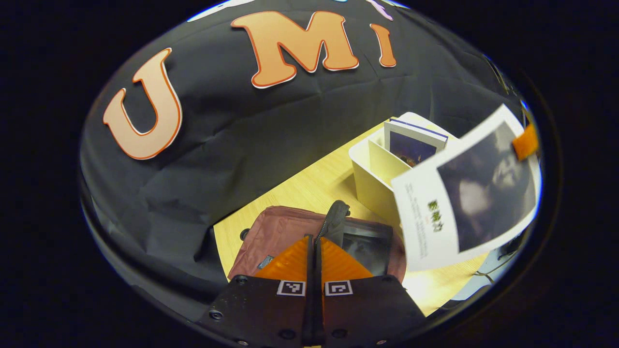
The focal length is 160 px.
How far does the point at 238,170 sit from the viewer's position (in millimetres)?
462

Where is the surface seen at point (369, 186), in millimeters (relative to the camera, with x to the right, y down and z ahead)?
(156, 27, 370)

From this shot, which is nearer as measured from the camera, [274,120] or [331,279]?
[331,279]

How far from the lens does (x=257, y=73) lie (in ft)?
0.896

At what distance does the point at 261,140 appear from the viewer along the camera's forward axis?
1.427 ft

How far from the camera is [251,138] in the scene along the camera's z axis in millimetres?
410

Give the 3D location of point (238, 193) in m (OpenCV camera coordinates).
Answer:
(-0.253, 0.065, 0.522)

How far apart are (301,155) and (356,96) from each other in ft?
1.111

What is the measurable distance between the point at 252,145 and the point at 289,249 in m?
0.391

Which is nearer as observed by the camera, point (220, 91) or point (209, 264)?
point (220, 91)

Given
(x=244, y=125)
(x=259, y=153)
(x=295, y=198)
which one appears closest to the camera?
(x=244, y=125)

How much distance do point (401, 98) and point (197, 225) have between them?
1151 mm

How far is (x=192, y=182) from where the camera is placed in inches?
15.10

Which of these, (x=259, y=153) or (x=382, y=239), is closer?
(x=382, y=239)

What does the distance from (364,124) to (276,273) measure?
711mm

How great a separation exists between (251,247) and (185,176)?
302 millimetres

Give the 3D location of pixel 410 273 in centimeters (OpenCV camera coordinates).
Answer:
(26.4, 28.1, 25.4)

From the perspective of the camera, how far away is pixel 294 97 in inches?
15.01

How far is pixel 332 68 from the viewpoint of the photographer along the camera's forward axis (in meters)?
0.355

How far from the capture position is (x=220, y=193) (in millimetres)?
471

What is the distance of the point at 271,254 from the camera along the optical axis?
1.083 feet

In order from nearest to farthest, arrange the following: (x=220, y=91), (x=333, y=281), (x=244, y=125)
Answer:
(x=333, y=281) < (x=220, y=91) < (x=244, y=125)

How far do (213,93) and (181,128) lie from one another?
125 mm
